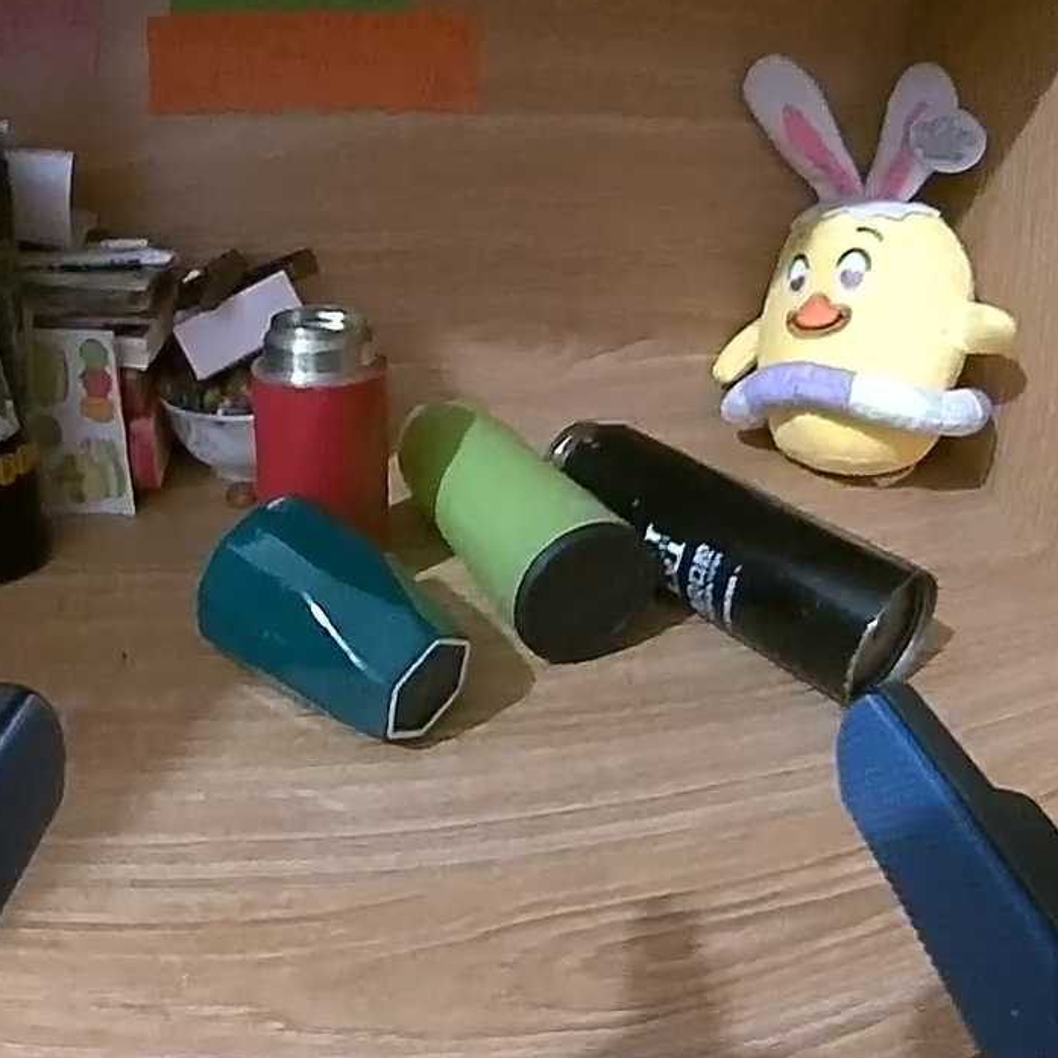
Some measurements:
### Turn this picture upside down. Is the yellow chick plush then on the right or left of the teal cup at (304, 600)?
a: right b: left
b: left

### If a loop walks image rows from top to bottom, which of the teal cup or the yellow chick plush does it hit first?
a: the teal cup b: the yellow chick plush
b: the yellow chick plush

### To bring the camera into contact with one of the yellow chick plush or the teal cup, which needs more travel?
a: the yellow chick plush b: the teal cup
a: the yellow chick plush

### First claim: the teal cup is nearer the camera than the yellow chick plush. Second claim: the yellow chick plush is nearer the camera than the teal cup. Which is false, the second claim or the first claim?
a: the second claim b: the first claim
a: the second claim

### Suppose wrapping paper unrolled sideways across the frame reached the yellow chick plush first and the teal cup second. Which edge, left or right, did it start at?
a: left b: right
b: right

